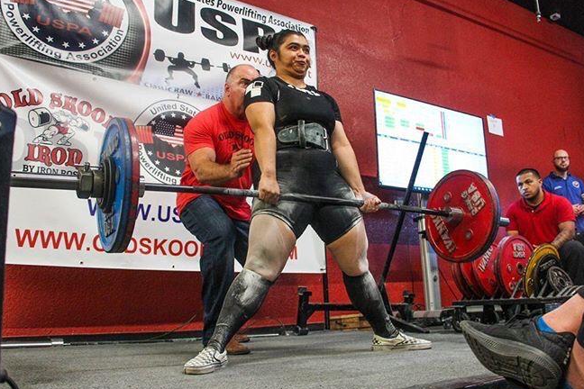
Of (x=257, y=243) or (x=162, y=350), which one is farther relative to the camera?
(x=162, y=350)

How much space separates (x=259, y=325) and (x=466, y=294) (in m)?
1.38

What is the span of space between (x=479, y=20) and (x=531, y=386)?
4756mm

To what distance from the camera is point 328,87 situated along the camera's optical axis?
3.83 m

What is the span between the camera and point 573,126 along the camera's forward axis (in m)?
5.68

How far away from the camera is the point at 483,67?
16.4 feet

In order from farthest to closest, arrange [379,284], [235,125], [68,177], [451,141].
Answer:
[451,141], [379,284], [235,125], [68,177]

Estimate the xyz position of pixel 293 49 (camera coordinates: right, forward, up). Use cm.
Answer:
(1, 202, 57)

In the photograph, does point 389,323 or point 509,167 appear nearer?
point 389,323

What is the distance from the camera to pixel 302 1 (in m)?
3.88

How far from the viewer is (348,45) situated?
4.05m

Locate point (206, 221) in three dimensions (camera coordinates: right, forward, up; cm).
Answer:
(-34, 207, -11)

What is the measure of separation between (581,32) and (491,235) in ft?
16.4

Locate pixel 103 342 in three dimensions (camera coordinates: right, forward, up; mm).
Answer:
(-1000, 2736, -785)

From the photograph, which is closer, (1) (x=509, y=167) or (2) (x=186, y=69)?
(2) (x=186, y=69)

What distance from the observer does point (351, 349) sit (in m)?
2.18

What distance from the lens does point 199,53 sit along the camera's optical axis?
3.16 meters

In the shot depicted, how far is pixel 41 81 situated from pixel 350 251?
1846 mm

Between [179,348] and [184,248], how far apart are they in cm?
62

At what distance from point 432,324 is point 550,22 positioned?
4084 millimetres

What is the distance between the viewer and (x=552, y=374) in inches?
36.9

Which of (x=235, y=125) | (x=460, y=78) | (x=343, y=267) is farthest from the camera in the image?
(x=460, y=78)

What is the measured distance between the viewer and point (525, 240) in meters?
3.32
